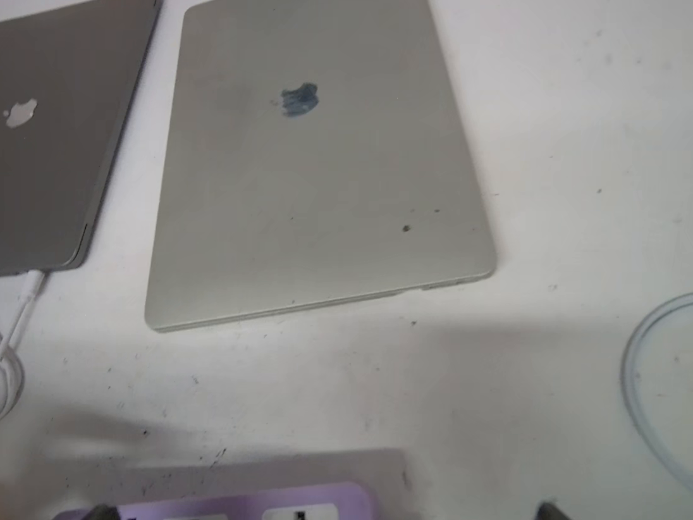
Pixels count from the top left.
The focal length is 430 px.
Report the depth value at the white table at column 630, row 104.
Approx. 11.2 inches
Quick one: the spot at column 436, row 274 or the spot at column 99, row 80, which is farther out from the camera?
The spot at column 99, row 80
Find the distance between the spot at column 105, row 28 and the camera.
Approx. 16.4 inches
